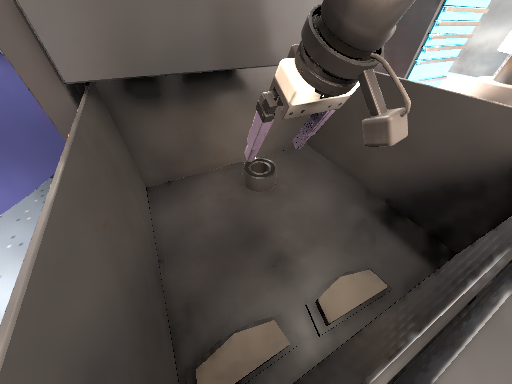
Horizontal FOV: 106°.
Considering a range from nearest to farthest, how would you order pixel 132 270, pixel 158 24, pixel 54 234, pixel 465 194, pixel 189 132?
1. pixel 54 234
2. pixel 132 270
3. pixel 158 24
4. pixel 465 194
5. pixel 189 132

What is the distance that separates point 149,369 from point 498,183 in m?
0.41

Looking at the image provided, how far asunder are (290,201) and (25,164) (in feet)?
2.58

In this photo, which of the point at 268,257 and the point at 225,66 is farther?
the point at 268,257

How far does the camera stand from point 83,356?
8.3cm

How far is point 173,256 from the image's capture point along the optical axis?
28.8cm

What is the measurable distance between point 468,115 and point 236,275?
366 millimetres

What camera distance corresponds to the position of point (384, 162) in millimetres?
360

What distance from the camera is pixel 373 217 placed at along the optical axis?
1.154 ft

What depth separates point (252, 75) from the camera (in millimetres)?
357

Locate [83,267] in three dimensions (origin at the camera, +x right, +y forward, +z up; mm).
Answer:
(-92, 103, -40)

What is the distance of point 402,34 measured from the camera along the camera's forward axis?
1527mm

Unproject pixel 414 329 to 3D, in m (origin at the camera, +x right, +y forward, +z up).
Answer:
(0.053, 0.065, -0.046)

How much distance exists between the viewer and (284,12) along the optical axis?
23.7cm

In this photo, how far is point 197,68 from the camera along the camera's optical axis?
23.1cm

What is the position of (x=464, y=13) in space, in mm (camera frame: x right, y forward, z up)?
(1552, 1443, 1329)

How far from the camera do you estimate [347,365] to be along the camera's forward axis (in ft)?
0.29

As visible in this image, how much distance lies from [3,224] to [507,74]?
1782 millimetres

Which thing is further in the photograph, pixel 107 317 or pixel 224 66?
pixel 224 66

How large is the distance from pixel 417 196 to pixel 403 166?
5.5 centimetres

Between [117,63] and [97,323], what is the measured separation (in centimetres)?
22.8

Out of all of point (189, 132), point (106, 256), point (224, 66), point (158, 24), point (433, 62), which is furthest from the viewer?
point (433, 62)

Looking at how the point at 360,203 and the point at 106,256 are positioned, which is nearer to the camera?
the point at 106,256
